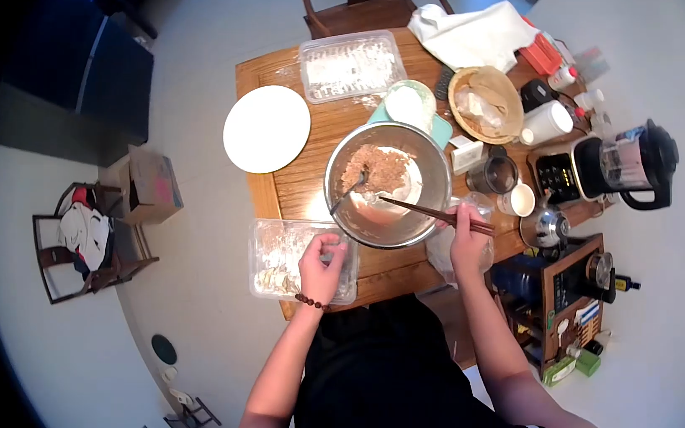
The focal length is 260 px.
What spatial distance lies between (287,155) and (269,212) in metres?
0.158

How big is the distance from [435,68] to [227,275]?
1.545 m

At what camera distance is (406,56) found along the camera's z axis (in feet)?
2.186

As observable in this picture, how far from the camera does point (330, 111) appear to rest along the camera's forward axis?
2.167ft

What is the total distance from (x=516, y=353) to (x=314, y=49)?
888 millimetres

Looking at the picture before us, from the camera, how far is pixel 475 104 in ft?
1.942

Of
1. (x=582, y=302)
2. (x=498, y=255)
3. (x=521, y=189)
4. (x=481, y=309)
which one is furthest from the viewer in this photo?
(x=582, y=302)

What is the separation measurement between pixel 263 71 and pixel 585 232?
1220mm

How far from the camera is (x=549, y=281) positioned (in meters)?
0.748

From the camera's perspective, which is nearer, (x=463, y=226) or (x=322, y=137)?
(x=463, y=226)

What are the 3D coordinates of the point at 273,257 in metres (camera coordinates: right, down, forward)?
(-0.185, 0.115, 0.661)

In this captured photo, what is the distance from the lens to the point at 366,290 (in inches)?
25.56

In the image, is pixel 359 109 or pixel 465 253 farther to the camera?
pixel 359 109

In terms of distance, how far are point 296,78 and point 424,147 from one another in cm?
41.4

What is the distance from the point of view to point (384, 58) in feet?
2.134

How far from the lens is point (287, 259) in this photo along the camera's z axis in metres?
0.659

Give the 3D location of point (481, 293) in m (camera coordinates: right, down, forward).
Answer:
(0.231, 0.138, 0.374)

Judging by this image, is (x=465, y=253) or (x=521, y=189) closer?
(x=465, y=253)

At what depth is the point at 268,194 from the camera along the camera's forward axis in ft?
2.168

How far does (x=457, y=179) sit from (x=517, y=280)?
3.016ft

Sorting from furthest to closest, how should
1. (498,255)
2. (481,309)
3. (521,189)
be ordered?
(498,255), (521,189), (481,309)

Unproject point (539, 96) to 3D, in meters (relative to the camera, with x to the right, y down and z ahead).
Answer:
(0.575, -0.352, 0.538)

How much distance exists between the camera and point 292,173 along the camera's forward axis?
2.167 ft
